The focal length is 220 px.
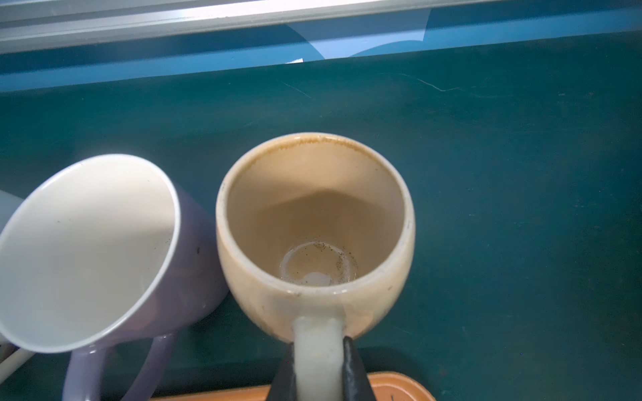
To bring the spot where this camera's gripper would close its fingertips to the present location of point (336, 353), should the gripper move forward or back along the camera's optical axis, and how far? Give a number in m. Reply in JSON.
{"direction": "back", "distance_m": 0.022}

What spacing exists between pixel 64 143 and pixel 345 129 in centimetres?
28.8

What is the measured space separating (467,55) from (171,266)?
1.099 feet

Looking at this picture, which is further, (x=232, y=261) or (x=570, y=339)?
(x=570, y=339)

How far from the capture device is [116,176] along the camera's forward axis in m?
0.121

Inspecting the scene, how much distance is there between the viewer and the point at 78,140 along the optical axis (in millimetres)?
231

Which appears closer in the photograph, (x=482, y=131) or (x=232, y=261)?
(x=232, y=261)

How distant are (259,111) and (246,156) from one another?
16.0 centimetres

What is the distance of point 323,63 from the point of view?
0.255 metres

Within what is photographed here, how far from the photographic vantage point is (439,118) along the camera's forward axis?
223 millimetres

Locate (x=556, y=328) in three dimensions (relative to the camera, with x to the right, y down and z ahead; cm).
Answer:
(17.2, 7.4, 15.9)

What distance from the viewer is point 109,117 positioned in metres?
0.240

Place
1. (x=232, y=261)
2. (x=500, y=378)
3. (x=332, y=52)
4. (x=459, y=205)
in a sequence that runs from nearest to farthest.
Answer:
(x=232, y=261)
(x=500, y=378)
(x=459, y=205)
(x=332, y=52)

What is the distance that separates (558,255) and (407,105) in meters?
0.175

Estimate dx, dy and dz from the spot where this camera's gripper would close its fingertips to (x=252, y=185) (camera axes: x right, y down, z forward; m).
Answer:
(-0.031, -0.065, 0.012)

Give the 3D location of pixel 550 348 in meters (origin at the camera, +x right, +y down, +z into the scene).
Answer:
(0.163, 0.085, 0.155)

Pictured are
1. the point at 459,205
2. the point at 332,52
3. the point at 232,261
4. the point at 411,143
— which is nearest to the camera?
the point at 232,261

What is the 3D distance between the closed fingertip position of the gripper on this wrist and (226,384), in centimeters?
10.2

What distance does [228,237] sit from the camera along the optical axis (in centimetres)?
8.4

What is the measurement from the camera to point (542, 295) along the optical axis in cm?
16.7

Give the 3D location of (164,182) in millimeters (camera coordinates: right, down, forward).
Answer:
(-77, -17, 114)

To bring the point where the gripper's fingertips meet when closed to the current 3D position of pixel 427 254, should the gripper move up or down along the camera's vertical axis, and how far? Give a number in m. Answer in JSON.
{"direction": "up", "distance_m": 0.022}

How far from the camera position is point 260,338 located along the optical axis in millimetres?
162

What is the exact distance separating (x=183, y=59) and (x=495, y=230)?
0.347 m

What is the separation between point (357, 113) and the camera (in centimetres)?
22.9

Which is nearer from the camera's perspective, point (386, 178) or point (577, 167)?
point (386, 178)

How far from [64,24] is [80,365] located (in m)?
0.261
